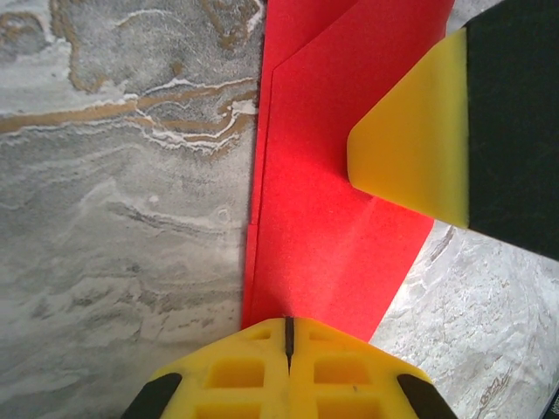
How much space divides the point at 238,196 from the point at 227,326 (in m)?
0.033

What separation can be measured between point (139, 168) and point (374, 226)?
0.077m

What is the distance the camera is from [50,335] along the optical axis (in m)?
0.062

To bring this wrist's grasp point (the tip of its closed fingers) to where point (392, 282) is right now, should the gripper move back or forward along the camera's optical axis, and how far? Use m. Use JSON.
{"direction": "forward", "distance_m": 0.037}

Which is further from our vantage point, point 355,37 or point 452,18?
point 452,18

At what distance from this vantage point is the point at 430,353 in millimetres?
156

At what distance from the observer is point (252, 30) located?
85mm

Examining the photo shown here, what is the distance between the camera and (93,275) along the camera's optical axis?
0.218ft

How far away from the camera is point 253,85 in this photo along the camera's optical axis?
86 millimetres

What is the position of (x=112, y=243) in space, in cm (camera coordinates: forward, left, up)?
(6.8, 3.4, -0.7)

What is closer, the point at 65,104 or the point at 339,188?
the point at 65,104

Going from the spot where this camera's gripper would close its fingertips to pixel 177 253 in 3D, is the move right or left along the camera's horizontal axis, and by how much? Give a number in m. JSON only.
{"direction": "left", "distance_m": 0.025}

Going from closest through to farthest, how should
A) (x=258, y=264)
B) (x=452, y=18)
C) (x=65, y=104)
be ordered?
(x=65, y=104), (x=258, y=264), (x=452, y=18)

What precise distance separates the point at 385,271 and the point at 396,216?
0.066 feet

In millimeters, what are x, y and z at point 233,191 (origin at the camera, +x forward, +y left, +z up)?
(85, 12, 5)

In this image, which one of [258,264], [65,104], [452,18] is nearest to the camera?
[65,104]

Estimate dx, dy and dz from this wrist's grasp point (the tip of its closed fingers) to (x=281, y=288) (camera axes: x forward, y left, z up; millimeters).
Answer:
(2, 2, 13)

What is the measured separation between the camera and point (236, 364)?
71 millimetres

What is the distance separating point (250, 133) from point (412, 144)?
0.128 feet

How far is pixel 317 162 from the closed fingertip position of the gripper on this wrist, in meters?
0.050

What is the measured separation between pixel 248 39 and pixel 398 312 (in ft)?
0.369

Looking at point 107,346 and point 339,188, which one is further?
point 339,188

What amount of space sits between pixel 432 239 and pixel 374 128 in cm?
8.5

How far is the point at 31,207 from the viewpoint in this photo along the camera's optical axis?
5.9 cm

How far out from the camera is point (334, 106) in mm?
100

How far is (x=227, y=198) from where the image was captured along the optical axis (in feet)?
0.275

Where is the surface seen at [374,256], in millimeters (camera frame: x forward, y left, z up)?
(119, -31, -16)
